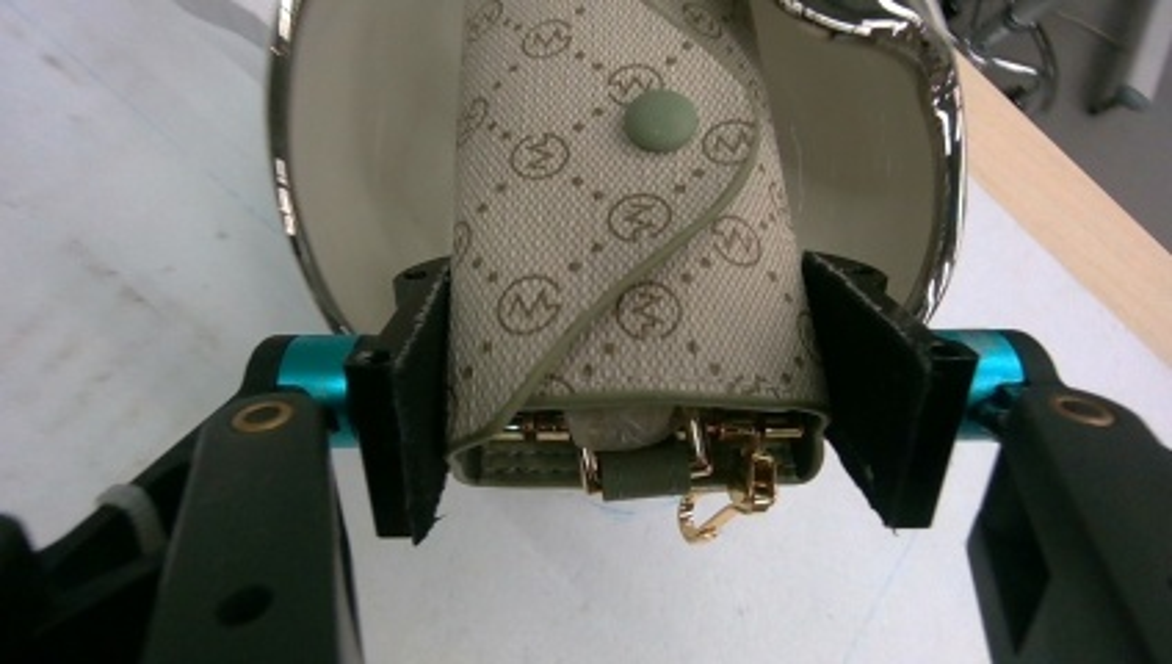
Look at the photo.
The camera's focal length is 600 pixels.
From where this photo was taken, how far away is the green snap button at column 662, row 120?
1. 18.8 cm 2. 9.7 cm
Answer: 2
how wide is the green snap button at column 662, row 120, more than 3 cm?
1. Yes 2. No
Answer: 2
